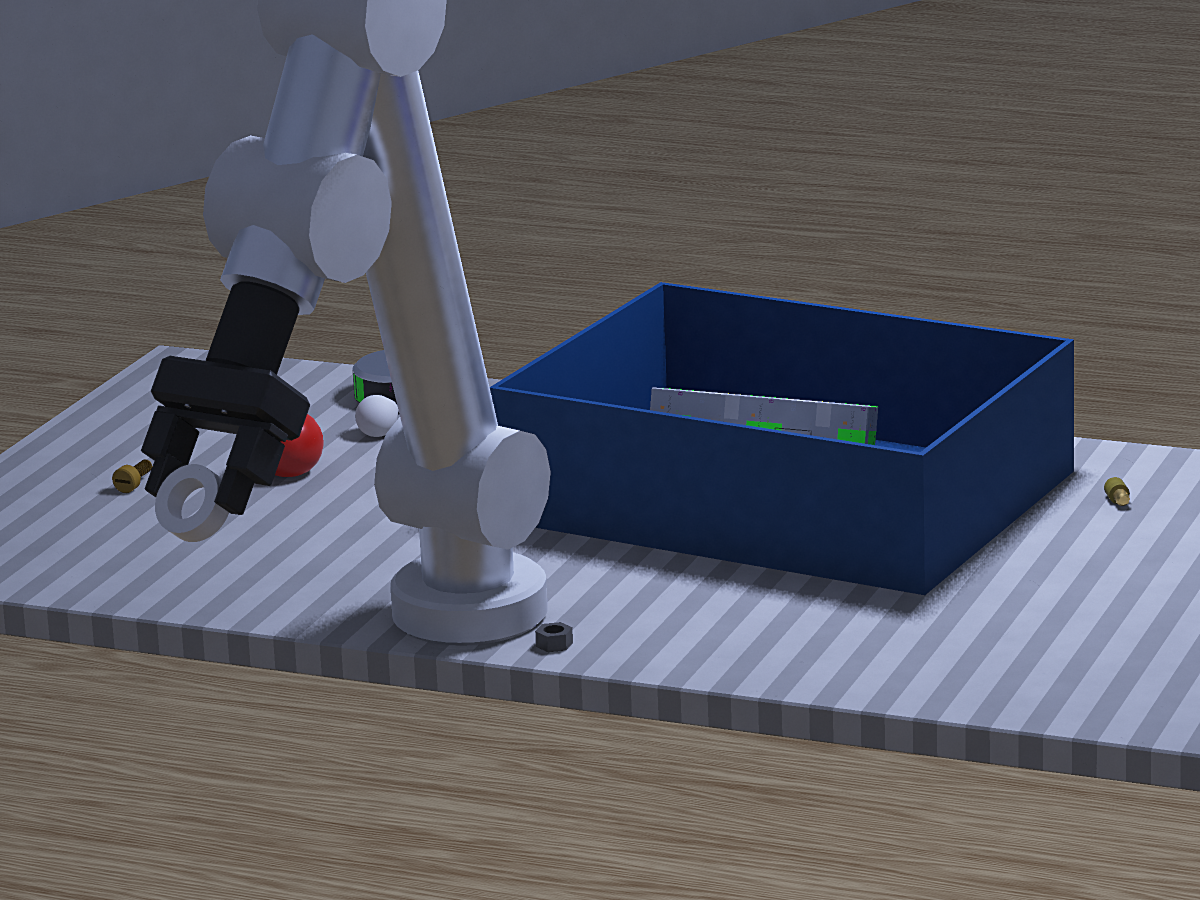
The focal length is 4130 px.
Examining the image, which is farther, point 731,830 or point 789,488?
point 731,830

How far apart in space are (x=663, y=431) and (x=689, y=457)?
0.030 meters

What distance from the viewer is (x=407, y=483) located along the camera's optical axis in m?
3.234

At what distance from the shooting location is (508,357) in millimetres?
6114

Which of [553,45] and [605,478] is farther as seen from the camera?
[553,45]

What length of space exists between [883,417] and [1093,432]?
214.9cm

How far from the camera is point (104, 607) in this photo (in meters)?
3.351

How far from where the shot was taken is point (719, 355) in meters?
3.682

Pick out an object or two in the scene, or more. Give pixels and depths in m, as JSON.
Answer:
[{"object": "box", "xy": [773, 413], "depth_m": 3.423}, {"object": "bolt", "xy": [130, 476], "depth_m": 3.580}]

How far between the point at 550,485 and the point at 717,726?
1.231 ft

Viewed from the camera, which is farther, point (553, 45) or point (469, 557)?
point (553, 45)

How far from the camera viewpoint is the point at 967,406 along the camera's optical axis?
3573mm

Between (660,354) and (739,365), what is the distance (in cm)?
7.6

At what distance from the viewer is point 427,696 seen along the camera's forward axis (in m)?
4.976

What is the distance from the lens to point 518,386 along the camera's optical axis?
348.4 cm

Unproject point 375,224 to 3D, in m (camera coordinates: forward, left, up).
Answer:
(3.056, 0.166, 0.167)

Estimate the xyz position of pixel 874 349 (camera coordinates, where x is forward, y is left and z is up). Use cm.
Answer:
(360.0, -23.9, 8.8)

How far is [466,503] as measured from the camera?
320.2 cm
